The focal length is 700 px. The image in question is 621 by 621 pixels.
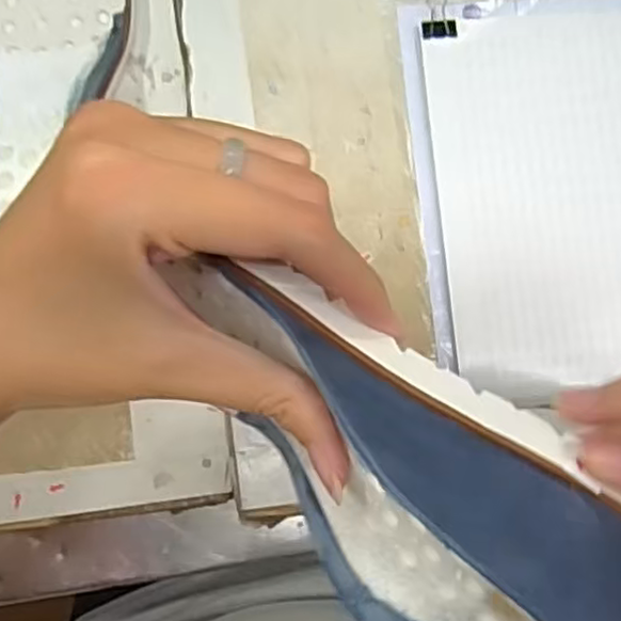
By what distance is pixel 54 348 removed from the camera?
0.646 feet

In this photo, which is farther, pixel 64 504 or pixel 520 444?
pixel 64 504

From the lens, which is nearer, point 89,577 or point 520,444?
point 520,444

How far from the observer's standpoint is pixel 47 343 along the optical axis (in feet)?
0.644

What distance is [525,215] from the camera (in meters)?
0.372

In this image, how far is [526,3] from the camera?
0.399 meters

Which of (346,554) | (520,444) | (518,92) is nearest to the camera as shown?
(520,444)

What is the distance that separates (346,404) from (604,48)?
30.2 centimetres

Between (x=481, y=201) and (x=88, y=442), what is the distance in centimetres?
24.6

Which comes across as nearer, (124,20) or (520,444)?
(520,444)

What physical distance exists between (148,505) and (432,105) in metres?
0.265

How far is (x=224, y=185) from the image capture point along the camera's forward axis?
178 millimetres

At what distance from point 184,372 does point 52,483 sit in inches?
8.93

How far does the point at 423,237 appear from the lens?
382mm

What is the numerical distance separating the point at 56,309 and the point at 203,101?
0.776 feet

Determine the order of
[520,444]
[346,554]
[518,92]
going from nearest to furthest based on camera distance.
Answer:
[520,444] < [346,554] < [518,92]

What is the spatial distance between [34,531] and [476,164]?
0.316 meters

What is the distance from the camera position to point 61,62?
0.400 m

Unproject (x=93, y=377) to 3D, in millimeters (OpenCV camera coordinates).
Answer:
(-57, 19, 200)

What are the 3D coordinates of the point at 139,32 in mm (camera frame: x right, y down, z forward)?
(-89, -149, 410)

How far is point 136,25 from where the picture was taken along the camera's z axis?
41.0cm

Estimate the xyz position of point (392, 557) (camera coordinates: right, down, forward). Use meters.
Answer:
(0.025, 0.075, 0.206)

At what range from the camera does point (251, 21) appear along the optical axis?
404 millimetres
